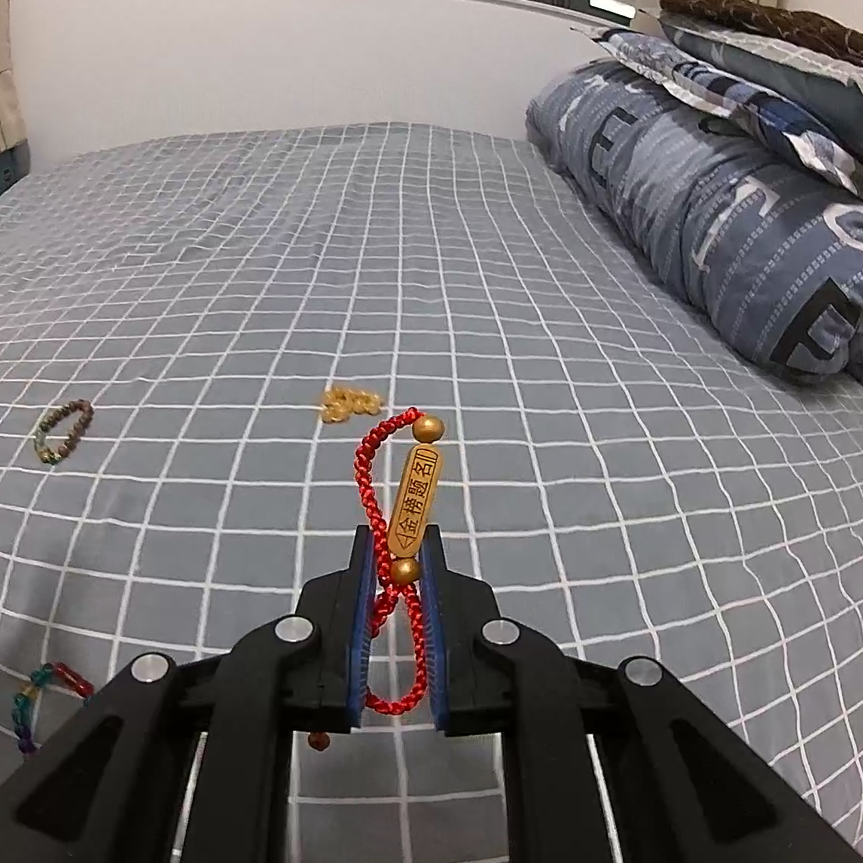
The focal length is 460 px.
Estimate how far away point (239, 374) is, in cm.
36.2
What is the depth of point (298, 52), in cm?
80.3
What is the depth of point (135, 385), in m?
0.346
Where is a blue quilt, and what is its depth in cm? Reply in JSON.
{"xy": [751, 254], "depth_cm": 37.0}
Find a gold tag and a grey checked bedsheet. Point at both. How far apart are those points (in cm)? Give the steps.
Gold tag: at (420, 475), depth ≈ 11.4 cm
Grey checked bedsheet: at (642, 495), depth ≈ 28.4 cm
Difference in the image plane ≈ 16.4 cm
Depth difference = 28.4 - 11.4 = 17.0 cm
Distance = √(difference in the image plane² + depth difference²) = √(16.4² + 17.0²) = 23.6 cm
